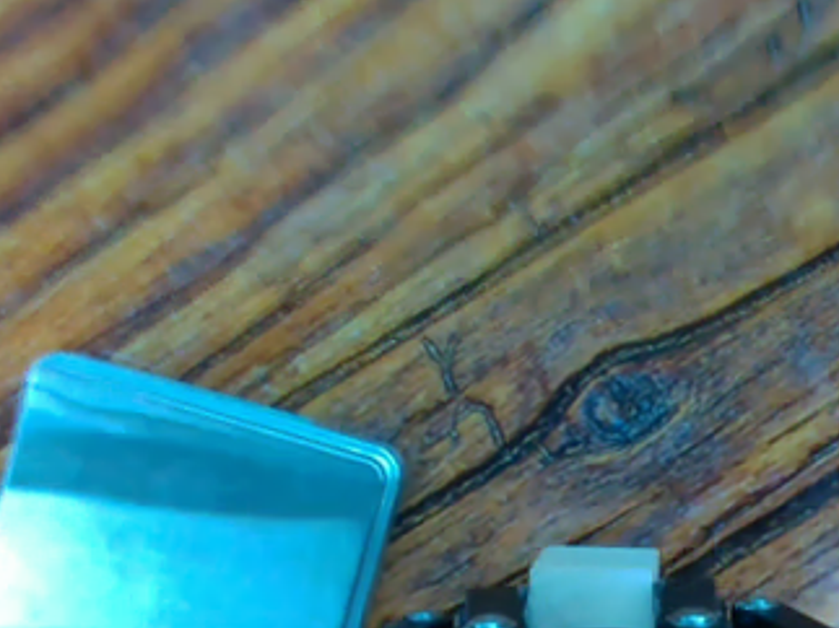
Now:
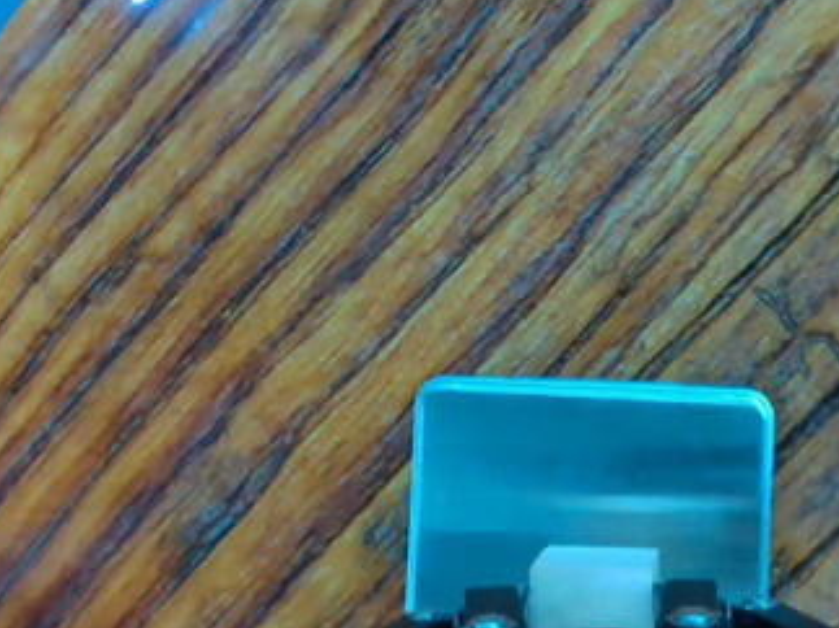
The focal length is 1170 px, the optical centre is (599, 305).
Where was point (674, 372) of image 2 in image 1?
[319, 406]
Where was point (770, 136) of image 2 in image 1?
[477, 179]
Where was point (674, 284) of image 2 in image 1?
[342, 312]
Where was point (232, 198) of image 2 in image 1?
out of view
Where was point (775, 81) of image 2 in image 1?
[494, 121]
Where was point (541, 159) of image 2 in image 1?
[232, 143]
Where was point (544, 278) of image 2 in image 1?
[208, 273]
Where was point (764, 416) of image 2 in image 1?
[386, 476]
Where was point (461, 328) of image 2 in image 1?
[109, 304]
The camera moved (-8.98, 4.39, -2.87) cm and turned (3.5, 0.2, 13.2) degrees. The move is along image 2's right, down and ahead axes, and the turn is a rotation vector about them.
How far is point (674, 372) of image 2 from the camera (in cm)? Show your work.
Same point in image 1: (319, 406)
Lens distortion: small
Corrected for the turn = (319, 406) rotated by (-3.5, -0.2, -13.2) degrees = (351, 541)
Shift in x = 351 - 674 = -323 px
Pixels from centre = 351 - 599 = -248 px
Depth = (focal length × move right - pixels from centre × move ahead) / shift = (1170 × (-8.98) - (-248) × (-2.87)) / (-323) = (-10506.6 - 711.76) / (-323) = -11218.36 / (-323) = 34.7 cm
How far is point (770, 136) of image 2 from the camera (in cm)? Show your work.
Same point in image 1: (477, 179)
Lens distortion: small
Corrected for the turn = (477, 179) rotated by (-3.5, -0.2, -13.2) degrees = (456, 282)
Shift in x = 456 - 770 = -314 px
Pixels from centre = 456 - 599 = -143 px
Depth = (focal length × move right - pixels from centre × move ahead) / shift = (1170 × (-8.98) - (-143) × (-2.87)) / (-314) = (-10506.6 - 410.41) / (-314) = -10917.01 / (-314) = 34.8 cm
